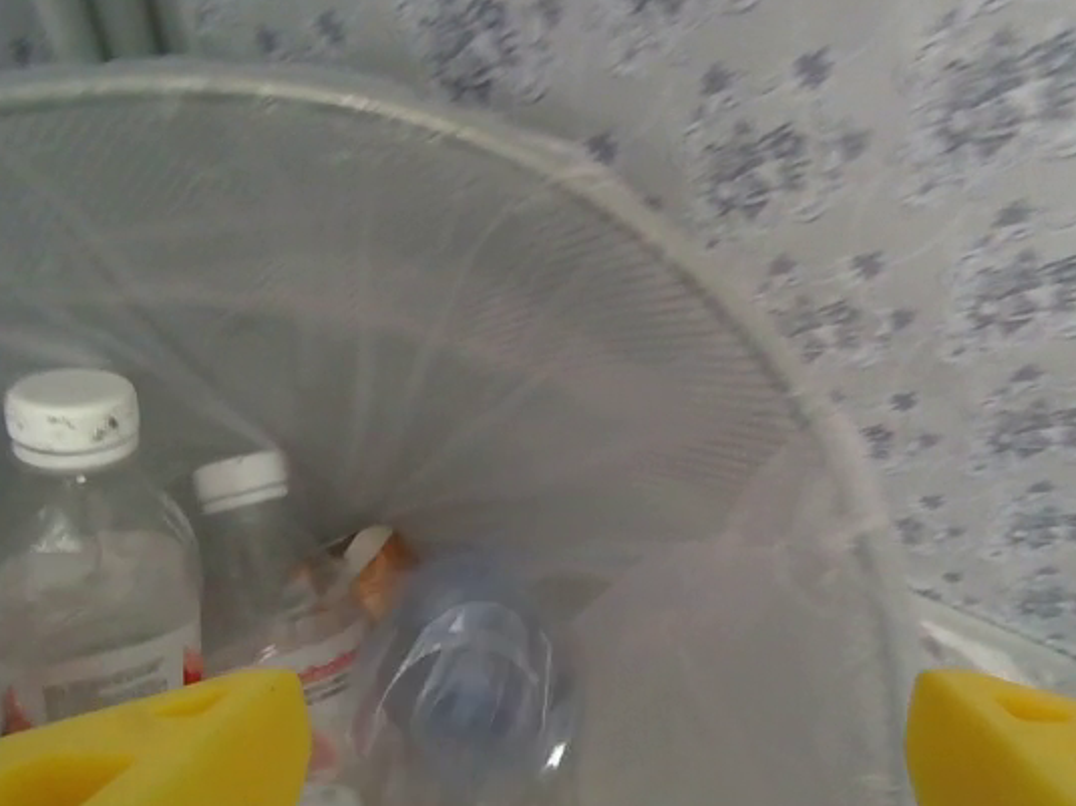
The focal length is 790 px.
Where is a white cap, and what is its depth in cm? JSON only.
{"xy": [69, 417], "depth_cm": 21.1}
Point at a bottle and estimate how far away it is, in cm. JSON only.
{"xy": [87, 577], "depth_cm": 23.0}
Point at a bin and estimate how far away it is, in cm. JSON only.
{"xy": [336, 270], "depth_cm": 25.7}
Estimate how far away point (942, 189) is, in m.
0.280
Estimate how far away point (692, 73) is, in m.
0.275
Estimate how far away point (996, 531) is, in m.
0.433
